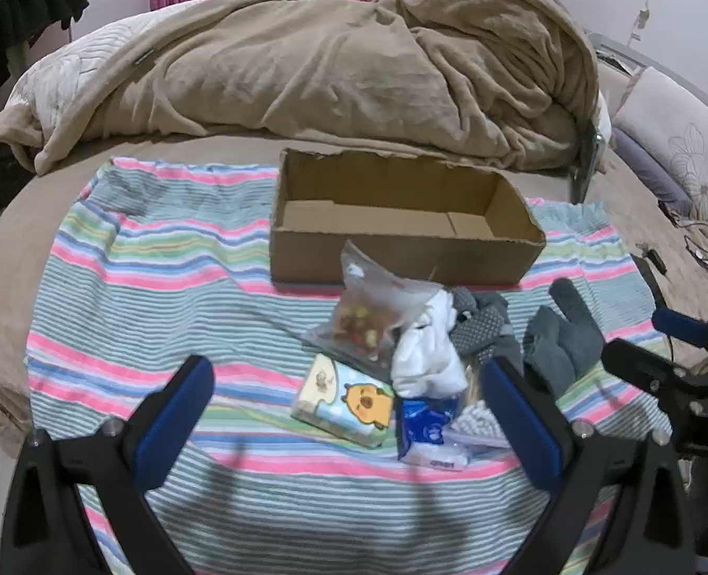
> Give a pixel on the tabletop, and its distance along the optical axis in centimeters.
no tabletop in this image
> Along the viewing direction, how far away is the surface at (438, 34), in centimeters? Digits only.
45
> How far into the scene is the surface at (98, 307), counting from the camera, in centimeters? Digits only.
23
